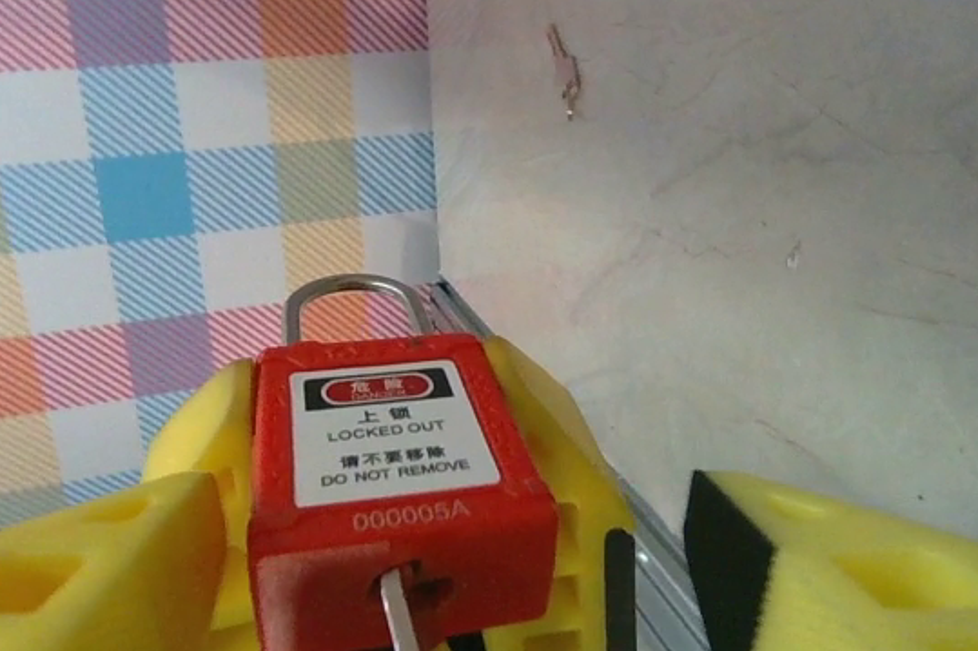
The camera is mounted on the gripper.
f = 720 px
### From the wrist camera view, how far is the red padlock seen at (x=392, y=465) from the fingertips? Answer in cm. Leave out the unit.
1.0

